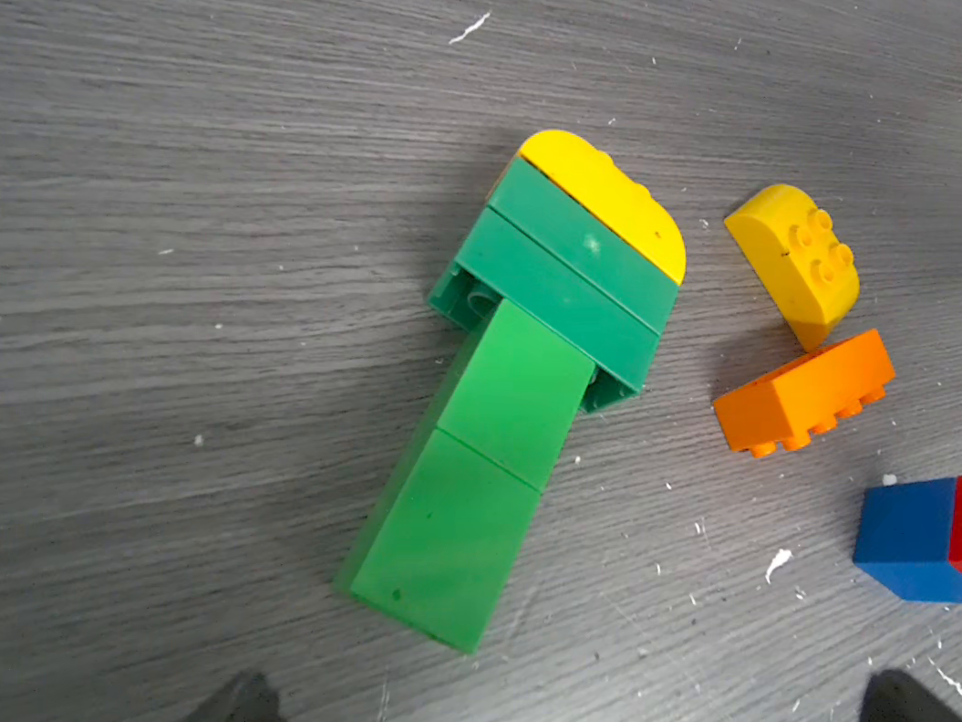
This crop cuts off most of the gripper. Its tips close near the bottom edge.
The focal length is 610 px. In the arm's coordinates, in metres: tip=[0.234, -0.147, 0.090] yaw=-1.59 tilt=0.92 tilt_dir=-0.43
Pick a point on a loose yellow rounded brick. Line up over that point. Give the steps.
Loose yellow rounded brick: pixel (795, 265)
Spot straight below the gripper: (424, 669)
Gap right in the picture ≈ 0.131 m
Gap up in the picture ≈ 0.130 m
Picture right, in the arm's axes = (cos(yaw), sin(yaw)) = (cos(-1.59), sin(-1.59)) = (-0.019, -1.000)
Picture up, in the arm's axes = (-sin(yaw), cos(yaw)) = (1.000, -0.019)
Move = gap right × picture right + gap up × picture up = 0.131 × (-0.019, -1.000) + 0.130 × (1.000, -0.019) = (0.128, -0.133) m
Goal = tip + move = (0.234, -0.147) + (0.128, -0.133) = (0.362, -0.280) m
Distance to move = √(0.128² + (-0.133)²) = 0.185 m
Lined up already (within 0.02 m)? 0.185 ≥ 0.02, so no
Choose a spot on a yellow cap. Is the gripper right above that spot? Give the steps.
Yellow cap: pixel (606, 204)
Spot straight below the gripper: (424, 669)
Gap right in the picture ≈ 0.037 m
Gap up in the picture ≈ 0.120 m
Picture right, in the arm's axes = (cos(yaw), sin(yaw)) = (cos(-1.59), sin(-1.59)) = (-0.019, -1.000)
Picture up, in the arm's axes = (-sin(yaw), cos(yaw)) = (1.000, -0.019)
Move = gap right × picture right + gap up × picture up = 0.037 × (-0.019, -1.000) + 0.120 × (1.000, -0.019) = (0.119, -0.039) m
Goal = tip + move = (0.234, -0.147) + (0.119, -0.039) = (0.353, -0.186) m
Distance to move = √(0.119² + (-0.039)²) = 0.125 m
Lined up (within 0.02 m)? 0.125 ≥ 0.02, so no
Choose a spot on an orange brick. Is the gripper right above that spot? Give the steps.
Orange brick: pixel (805, 393)
Spot straight below the gripper: (424, 669)
Gap right in the picture ≈ 0.115 m
Gap up in the picture ≈ 0.075 m
Picture right, in the arm's axes = (cos(yaw), sin(yaw)) = (cos(-1.59), sin(-1.59)) = (-0.019, -1.000)
Picture up, in the arm's axes = (-sin(yaw), cos(yaw)) = (1.000, -0.019)
Move = gap right × picture right + gap up × picture up = 0.115 × (-0.019, -1.000) + 0.075 × (1.000, -0.019) = (0.073, -0.116) m
Goal = tip + move = (0.234, -0.147) + (0.073, -0.116) = (0.307, -0.263) m
Distance to move = √(0.073² + (-0.116)²) = 0.137 m
Lined up (within 0.02 m)? 0.137 ≥ 0.02, so no
